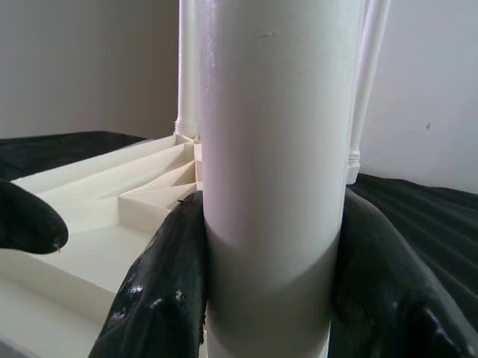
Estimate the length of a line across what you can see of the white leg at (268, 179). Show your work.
Real span ≈ 3.2 cm
Edge pixels: (204, 179), (345, 179)
Apparent span = 345 - 204 = 141 px
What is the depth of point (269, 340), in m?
0.072
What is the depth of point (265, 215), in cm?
6.2
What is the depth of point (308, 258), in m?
0.065
